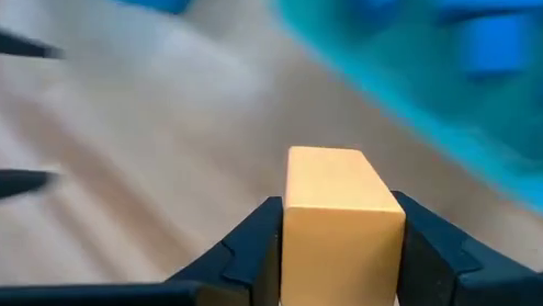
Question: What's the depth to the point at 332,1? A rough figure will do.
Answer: approx. 24 centimeters

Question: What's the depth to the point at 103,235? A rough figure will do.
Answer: approx. 34 centimeters

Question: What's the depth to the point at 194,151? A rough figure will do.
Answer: approx. 30 centimeters

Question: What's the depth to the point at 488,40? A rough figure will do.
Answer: approx. 18 centimeters

